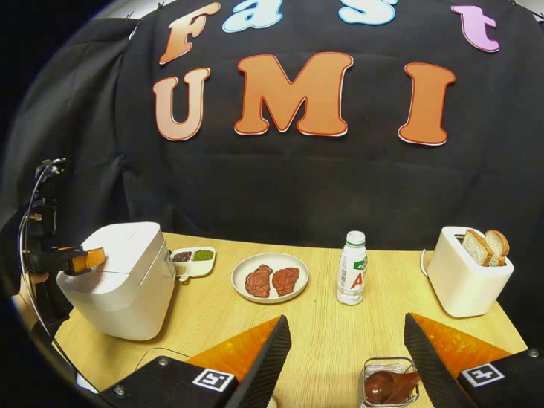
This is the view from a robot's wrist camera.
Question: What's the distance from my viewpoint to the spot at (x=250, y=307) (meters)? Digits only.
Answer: 0.490

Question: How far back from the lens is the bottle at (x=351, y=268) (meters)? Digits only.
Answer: 0.419

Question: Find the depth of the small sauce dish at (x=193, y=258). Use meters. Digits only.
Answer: 0.682

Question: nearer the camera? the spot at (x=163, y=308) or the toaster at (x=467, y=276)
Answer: toaster at (x=467, y=276)

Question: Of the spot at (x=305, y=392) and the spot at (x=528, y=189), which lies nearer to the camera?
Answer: spot at (x=305, y=392)

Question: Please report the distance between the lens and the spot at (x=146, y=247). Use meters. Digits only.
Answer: 0.429

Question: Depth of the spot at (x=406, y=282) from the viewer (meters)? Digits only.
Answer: 0.490

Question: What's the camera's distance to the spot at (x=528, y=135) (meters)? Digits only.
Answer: 0.398

